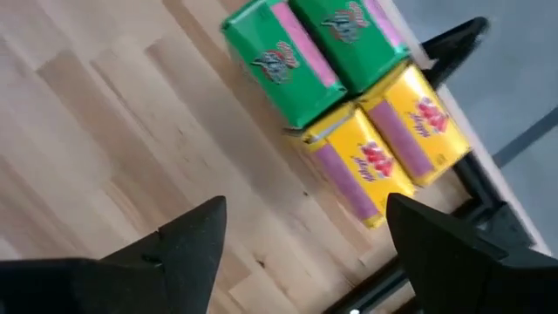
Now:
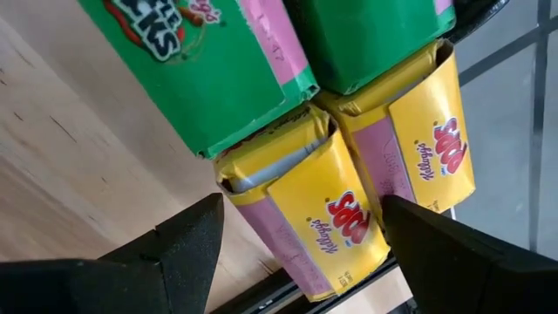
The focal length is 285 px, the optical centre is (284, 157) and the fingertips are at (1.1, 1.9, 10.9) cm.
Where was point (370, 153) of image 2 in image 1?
[383, 122]
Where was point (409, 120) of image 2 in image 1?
[398, 100]
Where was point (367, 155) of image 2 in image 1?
[382, 124]
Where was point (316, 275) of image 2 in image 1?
[365, 199]
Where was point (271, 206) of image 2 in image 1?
[330, 148]
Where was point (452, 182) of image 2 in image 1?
[447, 139]
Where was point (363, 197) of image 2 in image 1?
[385, 149]
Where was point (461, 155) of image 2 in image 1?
[445, 120]
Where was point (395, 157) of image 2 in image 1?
[398, 123]
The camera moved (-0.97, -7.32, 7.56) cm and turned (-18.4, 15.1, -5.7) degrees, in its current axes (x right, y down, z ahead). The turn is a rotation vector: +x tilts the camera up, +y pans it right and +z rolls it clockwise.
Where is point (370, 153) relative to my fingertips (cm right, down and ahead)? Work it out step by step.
In image 1: (383, 122)
Lens distortion: small
Corrected for the turn = (383, 122) rotated by (18.4, -15.1, 5.7) degrees = (316, 34)
Parallax in y = 34 - 153 = -119 px
Pixels from centre = 34 - 157 = -123 px
Depth = (focal length * move down - pixels from centre * move ahead) / parallax = (285 * (-7.32) - (-123) * 7.56) / (-119) = (-2086.2 - (-929.88)) / (-119) = -1156.32 / (-119) = 9.7 cm
Right of the camera = (x - centre x) * depth / focal length = (370 - 284) * 9.7 / 285 = 2.9 cm
Down from the camera = (y - centre y) * depth / focal length = (153 - 157) * 9.7 / 285 = -0.1 cm
From the fingertips = (right, down, depth) - fingertips = (2.9, -0.1, 9.7) - (1.1, 1.9, 10.9) = (1.8, -2.0, -1.2) cm
Would the fingertips close on that exact spot? no
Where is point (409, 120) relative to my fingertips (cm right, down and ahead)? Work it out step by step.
In image 1: (398, 100)
Lens distortion: small
Corrected for the turn = (398, 100) rotated by (18.4, -15.1, 5.7) degrees = (335, 12)
Parallax in y = 12 - 120 = -108 px
Pixels from centre = 12 - 157 = -145 px
Depth = (focal length * move down - pixels from centre * move ahead) / parallax = (285 * (-7.32) - (-145) * 7.56) / (-108) = (-2086.2 - (-1096.2)) / (-108) = -990 / (-108) = 9.2 cm
Right of the camera = (x - centre x) * depth / focal length = (409 - 284) * 9.2 / 285 = 4.0 cm
Down from the camera = (y - centre y) * depth / focal length = (120 - 157) * 9.2 / 285 = -1.2 cm
From the fingertips = (right, down, depth) - fingertips = (4.0, -1.2, 9.2) - (1.1, 1.9, 10.9) = (2.9, -3.1, -1.7) cm
Would the fingertips close on that exact spot? no
